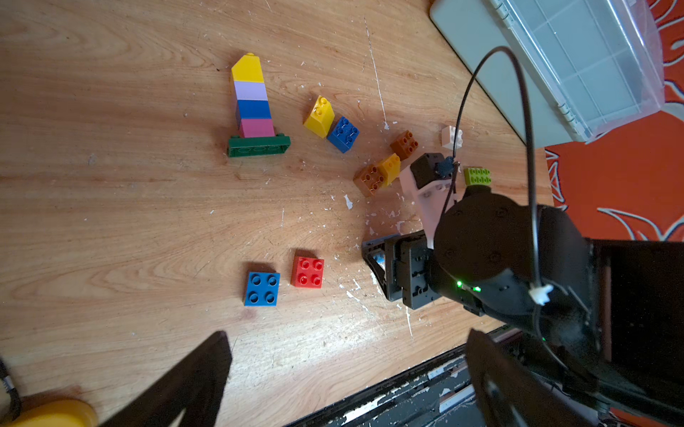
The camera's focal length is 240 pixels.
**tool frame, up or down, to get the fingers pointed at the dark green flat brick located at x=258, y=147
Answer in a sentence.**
In the gripper frame, pointing straight at the dark green flat brick located at x=258, y=147 requires the gripper to move up.

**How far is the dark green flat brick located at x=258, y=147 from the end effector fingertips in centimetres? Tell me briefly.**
22.7 centimeters, roughly.

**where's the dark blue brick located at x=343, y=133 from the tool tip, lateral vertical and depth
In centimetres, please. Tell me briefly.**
Looks like 0.2 centimeters left, 2.5 centimeters up and 26.5 centimeters forward.

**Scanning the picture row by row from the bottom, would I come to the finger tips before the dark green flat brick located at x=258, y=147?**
Yes.

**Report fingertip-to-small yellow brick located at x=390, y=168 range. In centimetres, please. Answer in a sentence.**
Distance is 27.0 centimeters.

